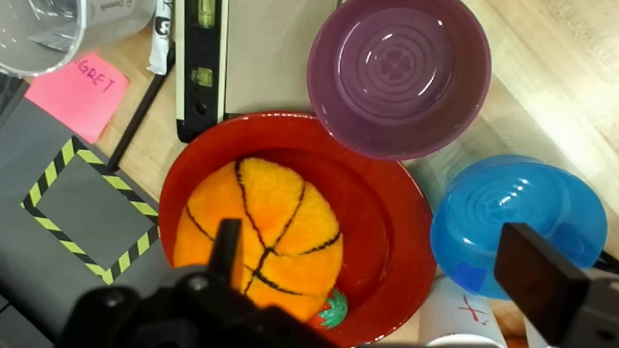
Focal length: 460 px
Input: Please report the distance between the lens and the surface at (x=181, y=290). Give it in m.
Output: The depth is 0.107 m.
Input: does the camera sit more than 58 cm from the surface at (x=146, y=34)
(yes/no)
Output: No
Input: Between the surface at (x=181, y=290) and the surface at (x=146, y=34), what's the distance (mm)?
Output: Around 337 mm, point to point.
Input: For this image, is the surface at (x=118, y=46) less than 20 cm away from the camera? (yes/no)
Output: No
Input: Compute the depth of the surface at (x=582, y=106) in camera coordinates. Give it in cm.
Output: It's about 35.4 cm away.
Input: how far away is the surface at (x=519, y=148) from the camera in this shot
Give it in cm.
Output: Maybe 37.6 cm.
